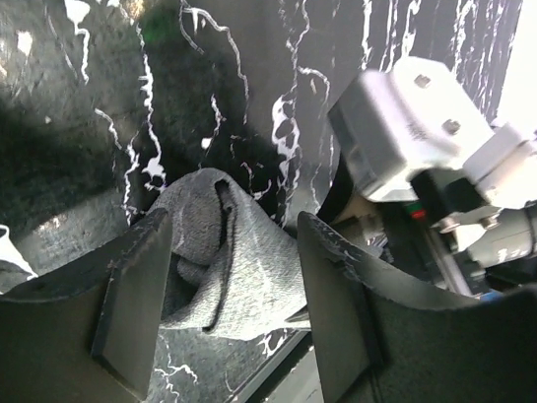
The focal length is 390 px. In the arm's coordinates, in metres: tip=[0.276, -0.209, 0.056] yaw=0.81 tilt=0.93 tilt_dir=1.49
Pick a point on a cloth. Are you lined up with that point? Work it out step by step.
Cloth: at (234, 287)
Where the gripper would land, going straight down: (168, 189)
Error right in the picture ≈ 0.014 m
Error up in the picture ≈ -0.046 m
Picture right, in the arm's axes = (cos(yaw), sin(yaw)) = (cos(0.81), sin(0.81)) = (0.689, 0.724)
Picture up, in the arm's axes = (-sin(yaw), cos(yaw)) = (-0.724, 0.689)
Move = error right * picture right + error up * picture up = 0.014 * (0.689, 0.724) + (-0.046) * (-0.724, 0.689) = (0.043, -0.022) m
Target = tip + move = (0.276, -0.209) + (0.043, -0.022) = (0.319, -0.231) m
Distance to move = sqrt(0.043^2 + (-0.022)^2) = 0.048 m
Lined up (within 0.02 m)? 0.048 >= 0.02, so no
